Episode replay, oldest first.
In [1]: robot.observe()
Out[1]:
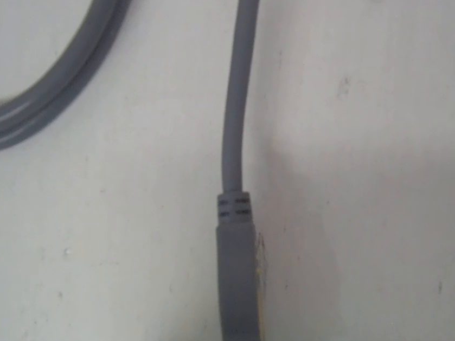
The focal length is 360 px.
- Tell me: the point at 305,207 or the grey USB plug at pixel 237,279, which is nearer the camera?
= grey USB plug at pixel 237,279
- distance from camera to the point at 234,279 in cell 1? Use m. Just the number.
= 0.077
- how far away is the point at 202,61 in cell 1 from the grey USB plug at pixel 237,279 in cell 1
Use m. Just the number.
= 0.059
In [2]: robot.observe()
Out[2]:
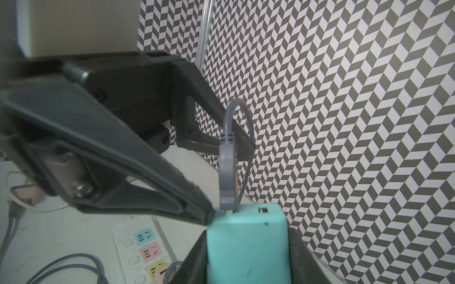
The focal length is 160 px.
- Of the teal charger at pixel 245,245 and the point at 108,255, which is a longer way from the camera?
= point at 108,255
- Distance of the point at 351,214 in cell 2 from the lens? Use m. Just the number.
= 0.421
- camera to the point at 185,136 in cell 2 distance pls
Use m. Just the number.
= 0.140
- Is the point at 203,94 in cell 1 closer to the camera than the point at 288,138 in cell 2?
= yes
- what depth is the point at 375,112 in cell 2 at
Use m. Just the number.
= 0.378
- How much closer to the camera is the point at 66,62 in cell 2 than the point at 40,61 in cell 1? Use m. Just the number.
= 0.032
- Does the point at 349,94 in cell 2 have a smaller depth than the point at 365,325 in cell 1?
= no
